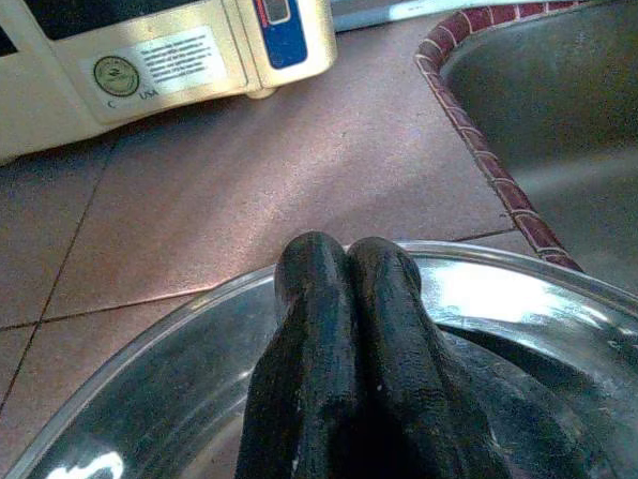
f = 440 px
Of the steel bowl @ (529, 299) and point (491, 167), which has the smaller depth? The steel bowl @ (529, 299)
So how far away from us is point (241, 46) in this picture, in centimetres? 19.6 cm
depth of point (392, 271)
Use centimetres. 8.2 cm
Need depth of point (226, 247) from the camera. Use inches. 6.9 in
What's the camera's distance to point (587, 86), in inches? 12.2 in
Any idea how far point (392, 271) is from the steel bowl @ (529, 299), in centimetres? 5.9 cm
